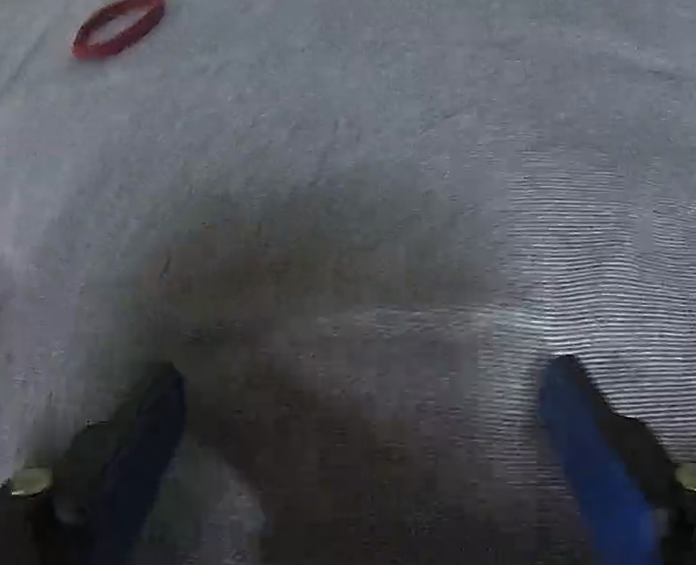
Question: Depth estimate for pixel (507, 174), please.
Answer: 5.9 inches

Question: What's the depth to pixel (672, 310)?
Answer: 4.7 inches

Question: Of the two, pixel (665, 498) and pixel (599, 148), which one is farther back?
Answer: Pixel (599, 148)

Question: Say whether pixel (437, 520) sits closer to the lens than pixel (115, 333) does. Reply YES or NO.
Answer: YES

